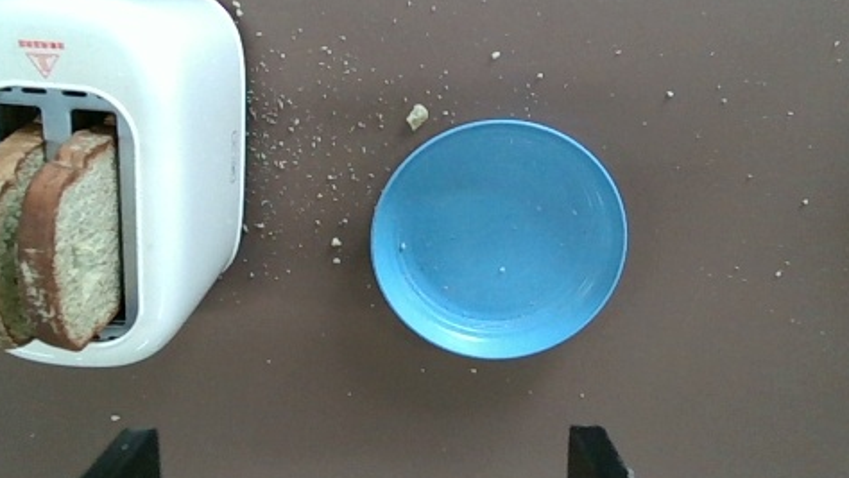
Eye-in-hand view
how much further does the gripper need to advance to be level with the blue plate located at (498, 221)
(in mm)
Around 384 millimetres to go.
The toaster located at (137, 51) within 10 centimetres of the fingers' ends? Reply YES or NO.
NO
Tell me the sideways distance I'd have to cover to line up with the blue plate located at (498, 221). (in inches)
That's 3.1 inches right.
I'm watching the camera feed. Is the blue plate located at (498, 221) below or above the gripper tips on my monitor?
The blue plate located at (498, 221) appears above the gripper tips in the picture.
